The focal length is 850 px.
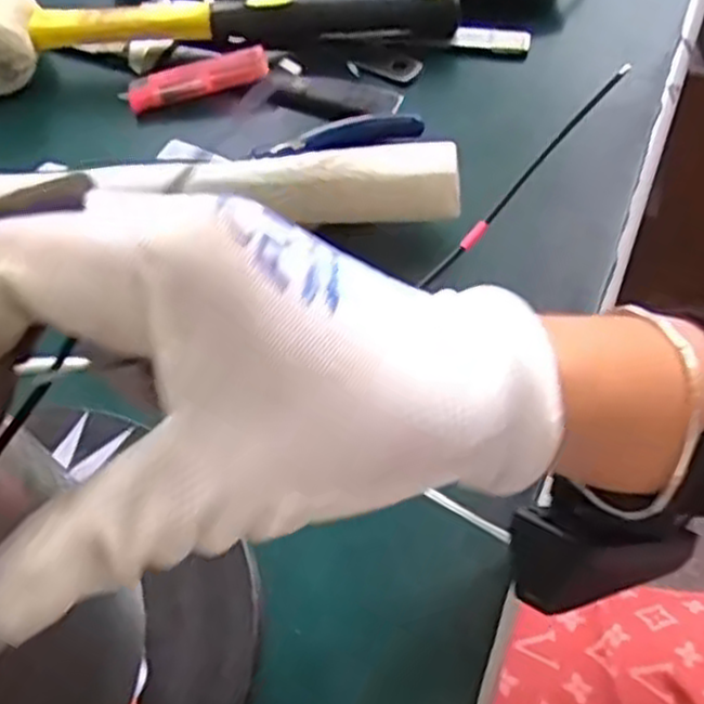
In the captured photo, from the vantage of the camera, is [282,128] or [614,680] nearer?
[614,680]

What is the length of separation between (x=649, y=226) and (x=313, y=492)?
102.3 centimetres

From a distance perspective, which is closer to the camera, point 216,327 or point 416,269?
point 216,327

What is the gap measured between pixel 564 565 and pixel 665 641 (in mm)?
186

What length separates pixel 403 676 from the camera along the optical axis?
0.31 m

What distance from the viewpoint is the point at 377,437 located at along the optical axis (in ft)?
0.60

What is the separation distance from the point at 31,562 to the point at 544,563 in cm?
16.9

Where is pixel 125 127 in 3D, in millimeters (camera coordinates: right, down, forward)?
(-126, -126, 495)

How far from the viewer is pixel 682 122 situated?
0.98 m

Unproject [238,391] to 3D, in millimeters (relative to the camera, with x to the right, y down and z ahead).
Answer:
(-23, 8, 175)

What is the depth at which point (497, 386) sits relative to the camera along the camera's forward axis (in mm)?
189

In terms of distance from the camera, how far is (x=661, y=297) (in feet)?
3.77

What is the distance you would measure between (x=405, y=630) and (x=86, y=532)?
0.18 metres

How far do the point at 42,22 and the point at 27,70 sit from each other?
28 mm

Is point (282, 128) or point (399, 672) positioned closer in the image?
point (399, 672)

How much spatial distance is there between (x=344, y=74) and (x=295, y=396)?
364mm

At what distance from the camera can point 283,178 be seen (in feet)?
1.31

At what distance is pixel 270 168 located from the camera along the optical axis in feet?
1.31

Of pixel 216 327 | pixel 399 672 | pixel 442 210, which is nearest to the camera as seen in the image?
pixel 216 327

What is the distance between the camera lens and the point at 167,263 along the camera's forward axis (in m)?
0.17

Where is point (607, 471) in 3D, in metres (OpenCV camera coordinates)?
(0.075, 0.035, 0.241)

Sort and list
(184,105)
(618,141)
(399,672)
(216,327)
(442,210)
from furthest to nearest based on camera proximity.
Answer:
(184,105) → (618,141) → (442,210) → (399,672) → (216,327)

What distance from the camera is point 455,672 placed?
12.24 inches
